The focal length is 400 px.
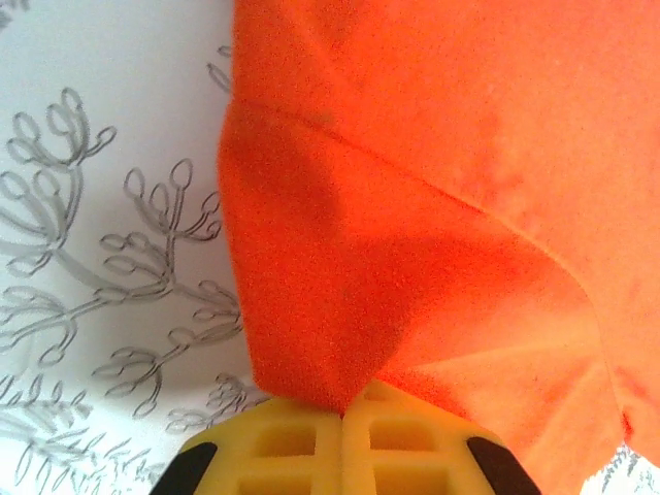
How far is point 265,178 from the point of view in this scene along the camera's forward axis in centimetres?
8.9

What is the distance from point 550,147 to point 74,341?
0.138 meters

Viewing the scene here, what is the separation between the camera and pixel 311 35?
0.087 metres

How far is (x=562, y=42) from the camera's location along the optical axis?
0.381 ft

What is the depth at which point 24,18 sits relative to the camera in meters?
0.069

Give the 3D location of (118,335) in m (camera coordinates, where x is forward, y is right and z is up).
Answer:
(0.088, -0.048, -0.019)

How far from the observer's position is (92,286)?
3.30 inches

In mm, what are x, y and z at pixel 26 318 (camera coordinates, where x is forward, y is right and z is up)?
(81, -62, -14)

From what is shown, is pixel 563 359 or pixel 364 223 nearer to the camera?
pixel 364 223

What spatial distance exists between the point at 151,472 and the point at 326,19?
0.116 metres

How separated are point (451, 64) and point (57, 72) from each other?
8.7 centimetres

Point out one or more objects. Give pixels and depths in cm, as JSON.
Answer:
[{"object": "red-orange cloth", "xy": [413, 206], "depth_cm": 10.7}]

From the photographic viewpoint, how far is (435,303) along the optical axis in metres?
0.111

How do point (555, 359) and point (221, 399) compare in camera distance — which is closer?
point (221, 399)

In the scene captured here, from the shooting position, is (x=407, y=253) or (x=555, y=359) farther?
(x=555, y=359)

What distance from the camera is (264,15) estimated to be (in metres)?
0.082

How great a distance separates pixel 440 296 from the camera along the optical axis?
11.2cm
